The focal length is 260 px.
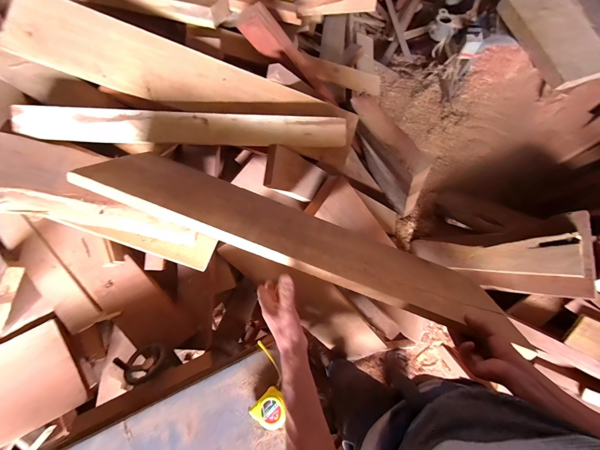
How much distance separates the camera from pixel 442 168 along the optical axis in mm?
1457

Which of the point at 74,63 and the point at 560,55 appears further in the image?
the point at 560,55

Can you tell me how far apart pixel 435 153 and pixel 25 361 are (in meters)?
1.965

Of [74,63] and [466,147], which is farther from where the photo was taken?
[466,147]

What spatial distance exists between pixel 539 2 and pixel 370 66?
0.718 m

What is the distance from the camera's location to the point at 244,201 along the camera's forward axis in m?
0.661

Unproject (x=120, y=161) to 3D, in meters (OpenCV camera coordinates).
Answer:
(-0.430, -0.152, 0.620)

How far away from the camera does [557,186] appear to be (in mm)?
1258

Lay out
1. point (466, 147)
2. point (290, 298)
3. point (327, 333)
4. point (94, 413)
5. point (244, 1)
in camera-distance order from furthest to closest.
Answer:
point (466, 147) > point (327, 333) > point (244, 1) > point (94, 413) > point (290, 298)

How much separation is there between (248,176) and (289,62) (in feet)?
1.337

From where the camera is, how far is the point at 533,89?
1187mm

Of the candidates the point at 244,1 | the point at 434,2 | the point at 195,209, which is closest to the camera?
the point at 195,209

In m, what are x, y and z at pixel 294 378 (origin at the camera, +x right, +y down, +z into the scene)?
(-0.009, 0.246, 0.413)

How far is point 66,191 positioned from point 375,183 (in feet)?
3.884

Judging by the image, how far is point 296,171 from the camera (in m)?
0.810

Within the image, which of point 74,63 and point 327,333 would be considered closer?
point 74,63

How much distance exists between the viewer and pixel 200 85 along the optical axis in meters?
0.747

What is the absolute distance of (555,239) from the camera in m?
0.904

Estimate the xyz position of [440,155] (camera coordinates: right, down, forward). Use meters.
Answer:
(0.789, -0.392, 1.448)

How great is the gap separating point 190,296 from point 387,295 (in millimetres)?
586

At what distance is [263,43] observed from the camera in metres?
0.796

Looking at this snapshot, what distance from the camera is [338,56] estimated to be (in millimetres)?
1302

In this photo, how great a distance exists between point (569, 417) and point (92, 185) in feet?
2.939
